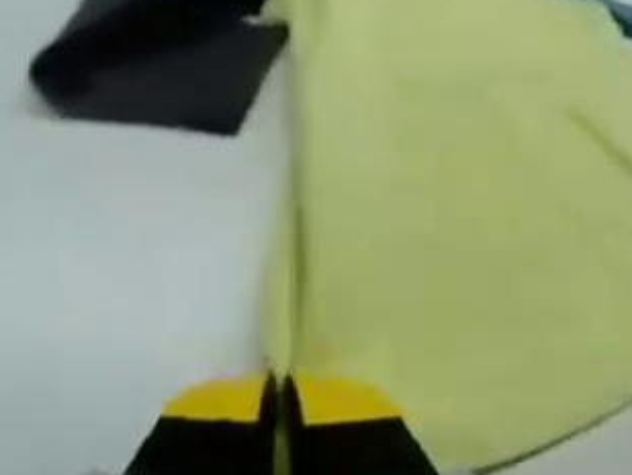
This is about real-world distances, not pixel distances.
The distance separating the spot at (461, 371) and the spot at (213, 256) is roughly 97 millimetres.
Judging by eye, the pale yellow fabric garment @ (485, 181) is 185 millimetres from the camera.
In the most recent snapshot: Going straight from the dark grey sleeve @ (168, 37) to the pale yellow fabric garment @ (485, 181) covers 173 millimetres.
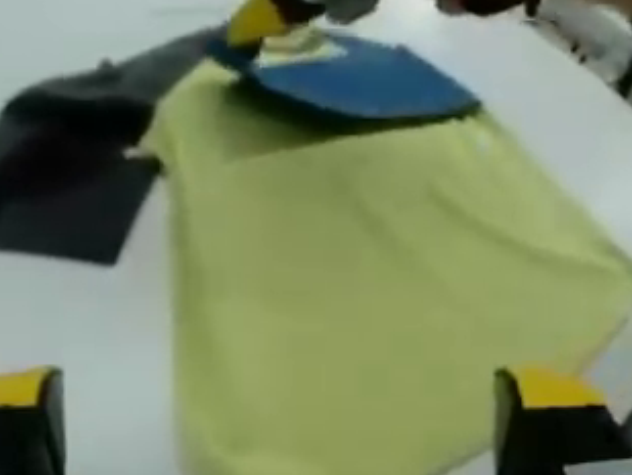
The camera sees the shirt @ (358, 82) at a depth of 386 millimetres.
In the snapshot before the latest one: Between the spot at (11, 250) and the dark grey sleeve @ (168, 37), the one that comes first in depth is the spot at (11, 250).
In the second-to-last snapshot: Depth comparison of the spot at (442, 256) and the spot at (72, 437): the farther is the spot at (442, 256).
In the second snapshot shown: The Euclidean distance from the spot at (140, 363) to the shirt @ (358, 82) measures 312 millimetres.
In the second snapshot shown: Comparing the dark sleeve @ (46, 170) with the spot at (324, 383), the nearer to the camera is the spot at (324, 383).
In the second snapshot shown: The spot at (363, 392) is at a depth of 194 millimetres.
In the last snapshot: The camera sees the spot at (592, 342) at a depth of 239 millimetres.
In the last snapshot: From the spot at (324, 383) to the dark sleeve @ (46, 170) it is 206 millimetres.
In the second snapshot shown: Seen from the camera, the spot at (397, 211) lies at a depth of 282 millimetres.
